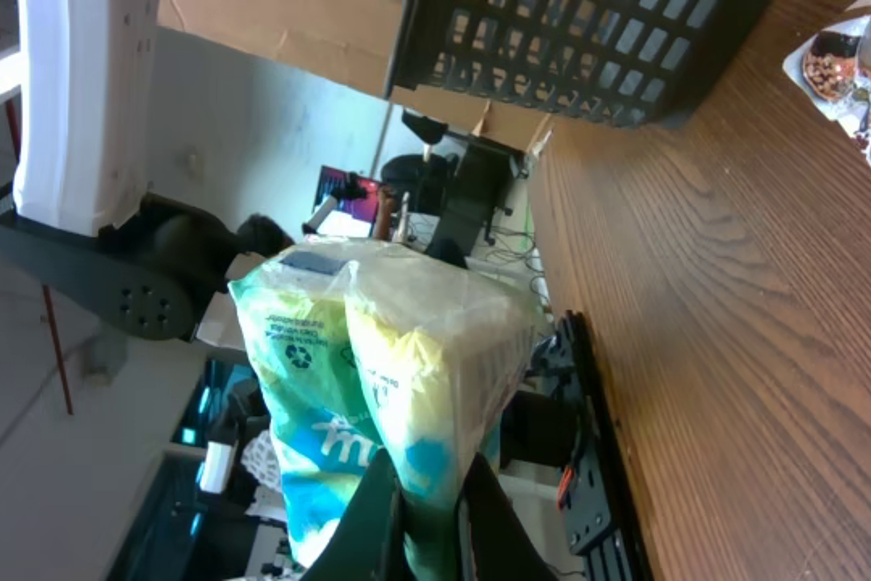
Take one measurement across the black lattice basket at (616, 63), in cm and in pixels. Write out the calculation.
True span ≈ 30.0 cm
Edges: (391, 63), (726, 63)
Span in pixels = 726 - 391 = 335 px
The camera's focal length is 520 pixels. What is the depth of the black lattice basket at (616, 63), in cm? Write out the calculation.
Distance from the camera = focal length · true span / span in pixels = 520 · 30.0 / 335 = 46.6 cm
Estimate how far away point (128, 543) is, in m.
3.684
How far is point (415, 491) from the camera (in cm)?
8.1
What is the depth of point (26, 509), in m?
3.426
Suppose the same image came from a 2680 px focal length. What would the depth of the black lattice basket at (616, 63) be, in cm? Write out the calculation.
Distance from the camera = focal length · true span / span in pixels = 2680 · 30.0 / 335 = 240.0 cm
